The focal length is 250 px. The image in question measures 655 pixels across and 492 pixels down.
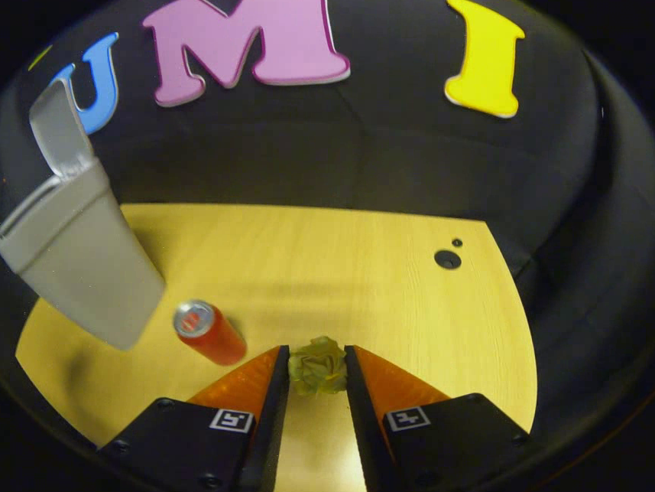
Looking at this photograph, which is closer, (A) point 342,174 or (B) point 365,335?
(B) point 365,335

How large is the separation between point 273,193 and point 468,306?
17.97 inches

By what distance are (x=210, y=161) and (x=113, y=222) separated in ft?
0.865

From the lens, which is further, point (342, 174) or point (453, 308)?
point (342, 174)

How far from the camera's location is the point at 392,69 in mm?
273

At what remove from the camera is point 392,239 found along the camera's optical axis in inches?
17.86

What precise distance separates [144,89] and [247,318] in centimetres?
51.1

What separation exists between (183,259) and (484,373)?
0.553 meters

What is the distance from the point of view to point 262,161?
44.2 centimetres

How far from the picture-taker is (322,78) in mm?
294

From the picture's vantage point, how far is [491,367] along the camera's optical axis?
247 mm

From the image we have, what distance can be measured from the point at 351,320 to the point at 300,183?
32.6 cm

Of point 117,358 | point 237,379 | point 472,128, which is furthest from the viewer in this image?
point 472,128

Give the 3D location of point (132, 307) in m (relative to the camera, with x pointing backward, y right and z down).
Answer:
(-0.283, -0.305, 0.111)

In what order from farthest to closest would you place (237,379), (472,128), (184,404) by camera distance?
(472,128), (237,379), (184,404)

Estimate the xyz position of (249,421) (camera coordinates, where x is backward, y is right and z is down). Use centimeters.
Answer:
(-6.0, -2.5, 6.8)

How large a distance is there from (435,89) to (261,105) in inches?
11.57

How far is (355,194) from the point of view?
50.9 cm

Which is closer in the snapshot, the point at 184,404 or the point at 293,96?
the point at 184,404

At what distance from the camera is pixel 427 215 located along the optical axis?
53.6 centimetres

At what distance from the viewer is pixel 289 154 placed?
428mm

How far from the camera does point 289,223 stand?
1.614 feet

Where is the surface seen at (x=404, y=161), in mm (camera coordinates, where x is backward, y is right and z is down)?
(-424, 150, -182)
